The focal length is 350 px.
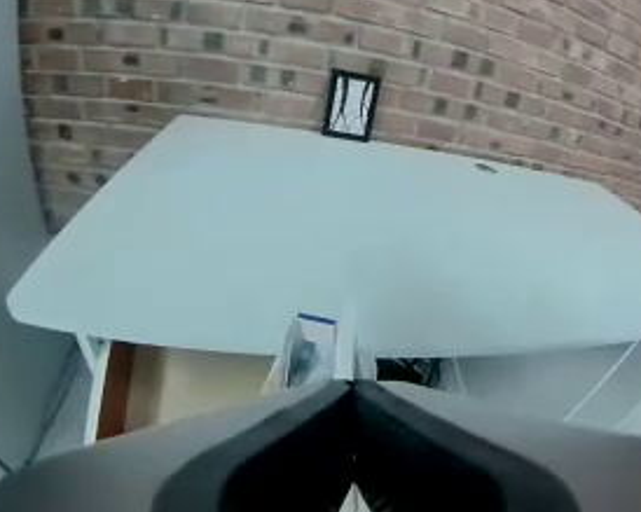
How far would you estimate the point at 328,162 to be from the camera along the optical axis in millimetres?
656

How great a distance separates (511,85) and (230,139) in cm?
69.9

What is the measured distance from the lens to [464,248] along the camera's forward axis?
0.479 m

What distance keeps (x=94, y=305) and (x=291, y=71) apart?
0.627m

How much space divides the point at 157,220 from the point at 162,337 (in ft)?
0.593

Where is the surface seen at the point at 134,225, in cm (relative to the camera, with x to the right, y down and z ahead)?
(-22.3, -3.2, 39.8)

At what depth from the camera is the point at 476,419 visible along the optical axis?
81mm

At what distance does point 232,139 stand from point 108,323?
0.485 metres

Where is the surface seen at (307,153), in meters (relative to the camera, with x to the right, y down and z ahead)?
(-0.027, -0.203, 0.675)

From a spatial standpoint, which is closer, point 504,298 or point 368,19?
point 504,298

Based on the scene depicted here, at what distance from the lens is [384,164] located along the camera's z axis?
69.4 centimetres

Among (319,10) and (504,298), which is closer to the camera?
(504,298)

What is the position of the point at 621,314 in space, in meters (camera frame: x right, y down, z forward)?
(0.416, 0.094, 0.398)

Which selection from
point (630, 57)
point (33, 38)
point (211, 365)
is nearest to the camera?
point (211, 365)

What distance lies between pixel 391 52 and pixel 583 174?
0.753 metres

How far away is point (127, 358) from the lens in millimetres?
472

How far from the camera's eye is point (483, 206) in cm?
61.1

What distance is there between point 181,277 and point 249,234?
10.6 cm

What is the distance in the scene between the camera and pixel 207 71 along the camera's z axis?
0.693 m

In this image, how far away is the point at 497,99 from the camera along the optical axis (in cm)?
77.6

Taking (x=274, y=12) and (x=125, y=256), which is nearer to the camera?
(x=125, y=256)

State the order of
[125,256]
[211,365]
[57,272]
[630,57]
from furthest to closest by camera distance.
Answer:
[630,57]
[211,365]
[125,256]
[57,272]

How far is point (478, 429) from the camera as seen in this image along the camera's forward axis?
0.075 metres
